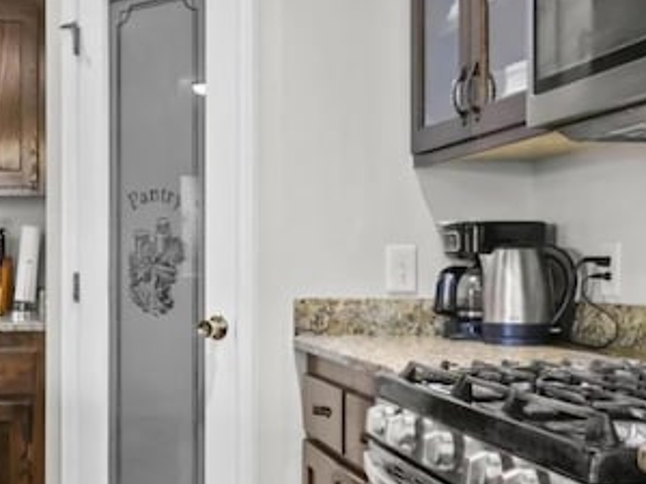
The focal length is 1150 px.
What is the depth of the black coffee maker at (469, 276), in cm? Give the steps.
Edge pixels: (436, 278), (545, 278)
Physical size ≈ 27.1 cm
Size in pixels = 545 - 436 = 109 px
Distance from the camera = focal length * physical size / size in pixels = 1150 * 27.1 / 109 = 285.9 cm
